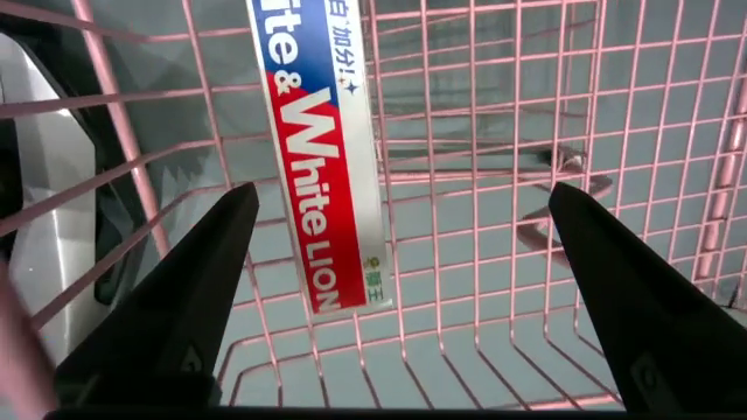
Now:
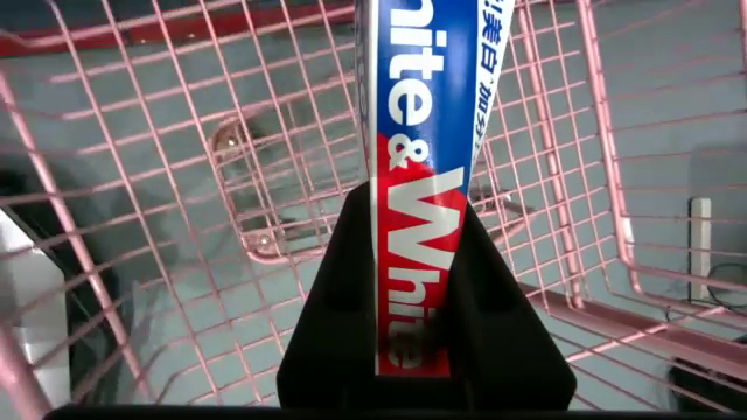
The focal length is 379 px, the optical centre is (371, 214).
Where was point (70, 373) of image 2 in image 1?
[95, 249]
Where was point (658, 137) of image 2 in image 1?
out of view
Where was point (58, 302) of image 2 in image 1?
[88, 175]
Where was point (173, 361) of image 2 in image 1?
hidden
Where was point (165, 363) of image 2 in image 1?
hidden
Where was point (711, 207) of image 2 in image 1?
out of view
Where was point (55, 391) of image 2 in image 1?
[81, 263]
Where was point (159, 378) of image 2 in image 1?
hidden
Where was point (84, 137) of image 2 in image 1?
out of view
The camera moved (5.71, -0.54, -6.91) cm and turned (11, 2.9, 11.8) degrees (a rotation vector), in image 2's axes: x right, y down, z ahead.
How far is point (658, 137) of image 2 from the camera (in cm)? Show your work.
In image 1: out of view, so can't triangulate
Depth by eye ≈ 109.3 cm
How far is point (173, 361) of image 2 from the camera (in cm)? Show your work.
In image 1: hidden, so can't triangulate
Depth by eye ≈ 84.6 cm
